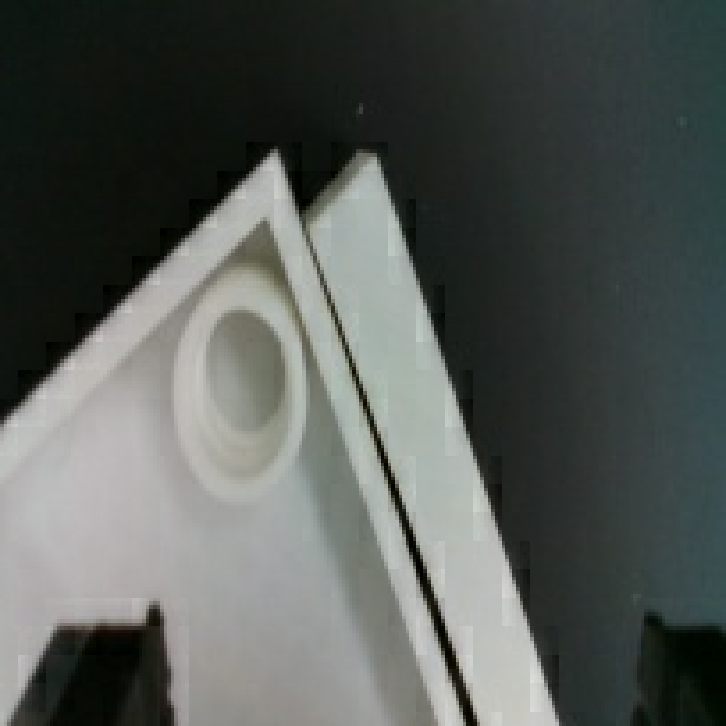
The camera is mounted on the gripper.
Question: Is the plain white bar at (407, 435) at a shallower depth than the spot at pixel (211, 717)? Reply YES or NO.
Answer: YES

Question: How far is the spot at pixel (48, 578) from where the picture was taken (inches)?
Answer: 6.6 inches or so.

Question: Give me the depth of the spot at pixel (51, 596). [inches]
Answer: Approximately 6.6 inches.

